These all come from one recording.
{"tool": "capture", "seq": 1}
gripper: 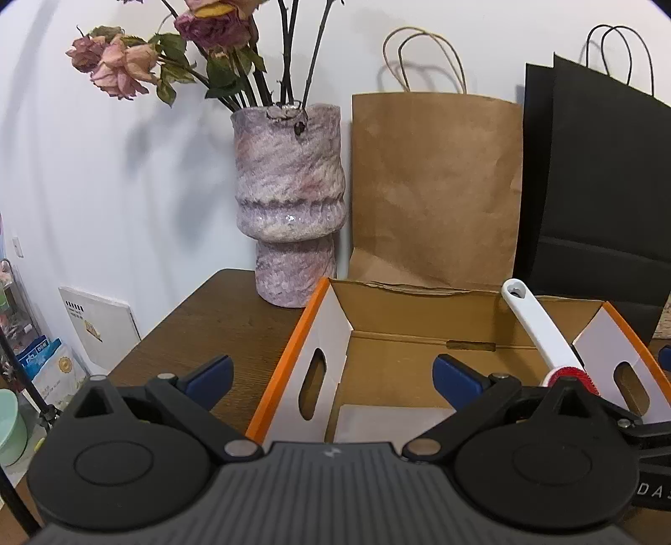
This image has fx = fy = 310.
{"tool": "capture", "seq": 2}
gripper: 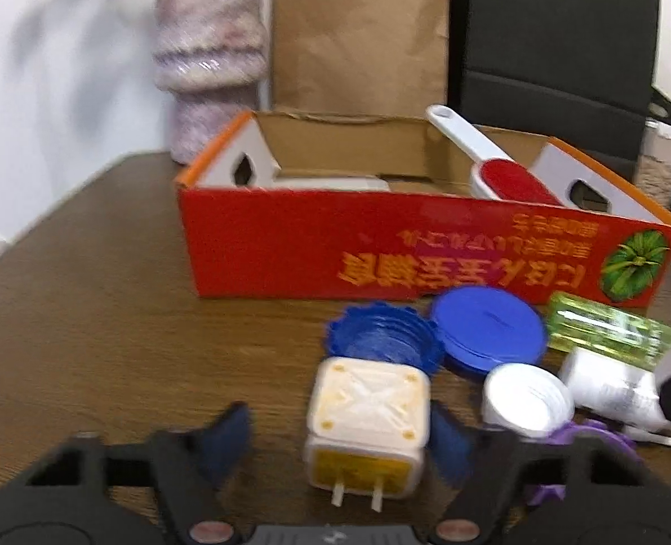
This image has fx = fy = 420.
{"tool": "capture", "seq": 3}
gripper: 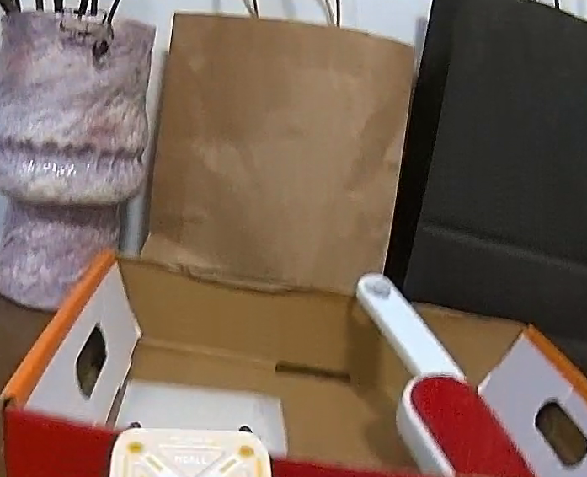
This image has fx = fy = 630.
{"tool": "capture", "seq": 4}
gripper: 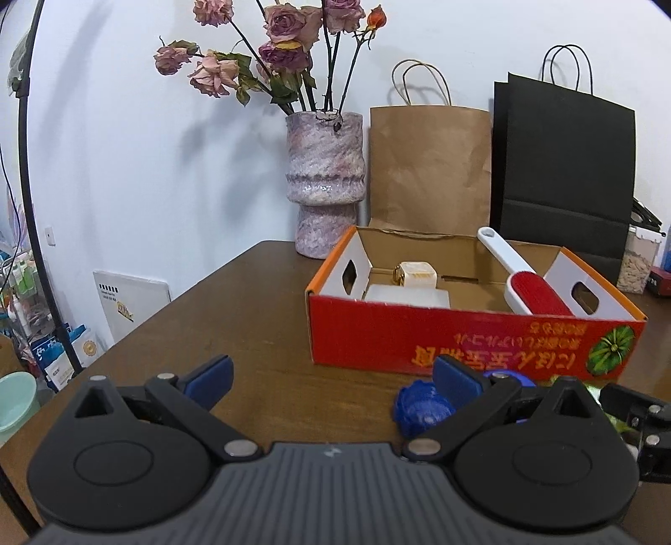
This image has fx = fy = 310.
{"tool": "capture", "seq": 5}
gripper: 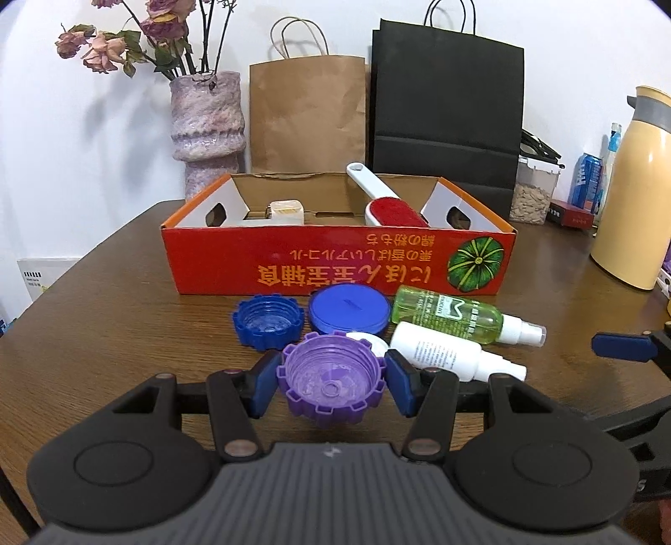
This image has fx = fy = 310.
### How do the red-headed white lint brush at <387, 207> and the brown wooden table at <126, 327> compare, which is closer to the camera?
the brown wooden table

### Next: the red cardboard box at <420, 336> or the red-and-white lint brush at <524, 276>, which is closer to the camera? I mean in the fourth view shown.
the red cardboard box

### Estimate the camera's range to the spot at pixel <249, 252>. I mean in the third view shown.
about 52.2 cm

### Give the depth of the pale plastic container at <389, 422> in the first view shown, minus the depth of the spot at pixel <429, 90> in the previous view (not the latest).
-27.5 cm

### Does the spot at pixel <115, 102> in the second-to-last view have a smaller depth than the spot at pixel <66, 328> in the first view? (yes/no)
yes

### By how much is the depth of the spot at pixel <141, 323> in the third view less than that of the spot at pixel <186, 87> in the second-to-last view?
12.0 cm

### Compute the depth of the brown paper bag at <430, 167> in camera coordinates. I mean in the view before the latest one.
about 46.3 cm

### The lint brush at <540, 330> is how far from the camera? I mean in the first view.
about 23.1 cm

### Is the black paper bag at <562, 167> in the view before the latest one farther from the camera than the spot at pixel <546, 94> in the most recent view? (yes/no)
no

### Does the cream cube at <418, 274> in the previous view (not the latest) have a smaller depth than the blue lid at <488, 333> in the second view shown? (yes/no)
no

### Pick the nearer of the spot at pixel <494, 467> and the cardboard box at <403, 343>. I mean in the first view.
the spot at pixel <494, 467>

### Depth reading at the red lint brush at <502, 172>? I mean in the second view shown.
about 31.0 cm

